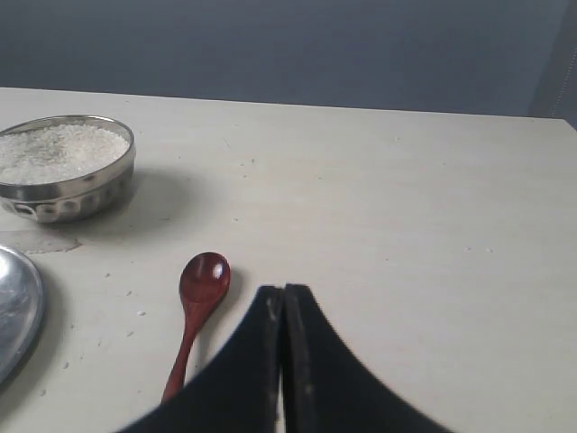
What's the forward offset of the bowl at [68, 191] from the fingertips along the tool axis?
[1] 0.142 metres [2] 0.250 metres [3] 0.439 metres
[2] 0.250 metres
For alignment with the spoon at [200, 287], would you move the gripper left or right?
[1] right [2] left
[2] left
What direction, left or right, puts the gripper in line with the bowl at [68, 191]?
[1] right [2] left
[2] left
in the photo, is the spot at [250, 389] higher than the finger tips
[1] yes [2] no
[2] no
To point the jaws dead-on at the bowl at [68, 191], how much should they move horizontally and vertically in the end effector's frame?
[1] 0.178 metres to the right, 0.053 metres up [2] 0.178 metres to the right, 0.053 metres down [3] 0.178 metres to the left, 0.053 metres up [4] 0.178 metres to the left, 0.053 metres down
[4] 0.178 metres to the left, 0.053 metres down
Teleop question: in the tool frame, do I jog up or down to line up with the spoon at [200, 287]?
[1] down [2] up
[1] down
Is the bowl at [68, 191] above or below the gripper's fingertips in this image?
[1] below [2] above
[2] above
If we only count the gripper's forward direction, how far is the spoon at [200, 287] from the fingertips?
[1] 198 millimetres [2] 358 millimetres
[1] 198 millimetres
